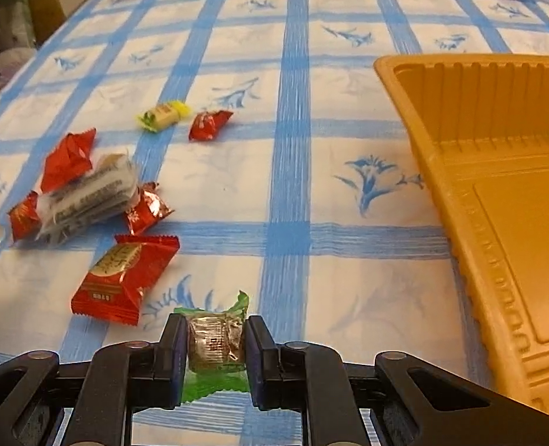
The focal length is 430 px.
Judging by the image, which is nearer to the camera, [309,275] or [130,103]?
[309,275]

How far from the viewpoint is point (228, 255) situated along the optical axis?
0.28m

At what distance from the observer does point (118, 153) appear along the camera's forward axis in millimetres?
357

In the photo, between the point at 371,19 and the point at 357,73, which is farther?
the point at 371,19

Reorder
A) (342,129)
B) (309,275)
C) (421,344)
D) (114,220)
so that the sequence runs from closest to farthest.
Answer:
(421,344) → (309,275) → (114,220) → (342,129)

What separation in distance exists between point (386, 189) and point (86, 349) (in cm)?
22.4

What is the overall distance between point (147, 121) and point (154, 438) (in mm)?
268

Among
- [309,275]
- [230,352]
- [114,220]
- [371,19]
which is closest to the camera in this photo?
[230,352]

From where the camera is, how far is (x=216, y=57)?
447 mm

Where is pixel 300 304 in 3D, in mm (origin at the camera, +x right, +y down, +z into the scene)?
(16, 47, 252)

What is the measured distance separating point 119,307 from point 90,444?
0.18m

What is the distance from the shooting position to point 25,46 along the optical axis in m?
1.12

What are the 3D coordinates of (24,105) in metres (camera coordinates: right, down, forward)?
(-0.287, -0.139, 0.442)

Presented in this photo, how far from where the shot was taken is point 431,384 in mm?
81

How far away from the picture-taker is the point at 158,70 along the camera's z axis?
0.44 m

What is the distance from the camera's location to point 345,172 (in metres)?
0.32

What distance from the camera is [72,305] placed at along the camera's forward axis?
9.52 inches

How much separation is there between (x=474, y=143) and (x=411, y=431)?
307 mm

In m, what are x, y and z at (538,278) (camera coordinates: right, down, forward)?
(0.170, 0.035, 0.245)

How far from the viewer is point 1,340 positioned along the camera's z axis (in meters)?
0.24

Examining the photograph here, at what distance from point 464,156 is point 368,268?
5.09 inches

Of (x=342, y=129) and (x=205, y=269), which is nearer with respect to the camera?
(x=205, y=269)

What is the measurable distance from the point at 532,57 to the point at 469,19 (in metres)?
0.22
